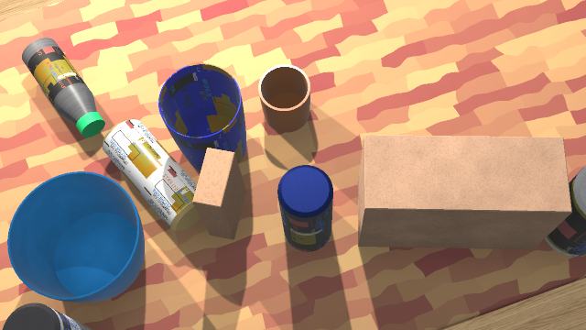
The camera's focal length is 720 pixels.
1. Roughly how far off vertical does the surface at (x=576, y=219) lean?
about 0°
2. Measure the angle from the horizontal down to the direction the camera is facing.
about 68°
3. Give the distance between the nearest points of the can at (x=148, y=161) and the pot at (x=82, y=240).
about 0.8 inches
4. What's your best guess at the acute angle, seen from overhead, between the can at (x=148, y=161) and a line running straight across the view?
about 48°
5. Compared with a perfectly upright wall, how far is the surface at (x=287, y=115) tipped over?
about 1°
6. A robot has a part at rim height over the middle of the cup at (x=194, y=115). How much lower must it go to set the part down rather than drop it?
about 4.4 inches
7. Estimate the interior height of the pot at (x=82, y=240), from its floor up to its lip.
about 3.4 inches
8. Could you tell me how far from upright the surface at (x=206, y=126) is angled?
about 90°
